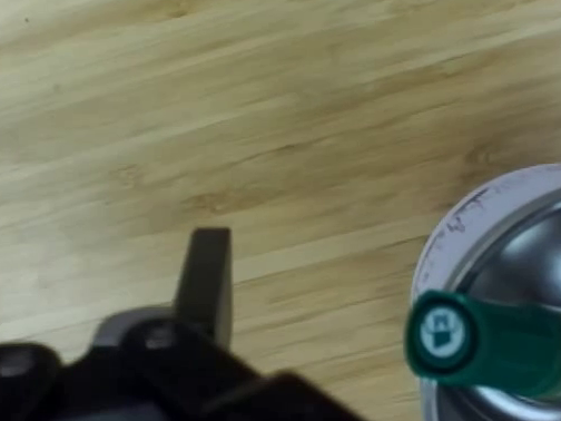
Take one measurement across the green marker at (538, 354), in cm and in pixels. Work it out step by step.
True size ≈ 1.7 cm
Edge pixels: (531, 397), (546, 307)
Apparent size = √((546 − 531)² + (397 − 307)²) = 91 px
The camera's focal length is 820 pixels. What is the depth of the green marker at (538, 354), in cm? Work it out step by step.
Depth = focal length × true size ÷ apparent size = 820 × 1.7 ÷ 91 = 15.3 cm
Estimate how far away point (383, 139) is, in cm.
25.0
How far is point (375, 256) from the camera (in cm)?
25.1
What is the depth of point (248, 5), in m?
0.25
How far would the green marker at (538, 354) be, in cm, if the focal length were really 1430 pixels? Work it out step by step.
Depth = focal length × true size ÷ apparent size = 1430 × 1.7 ÷ 91 = 26.7 cm
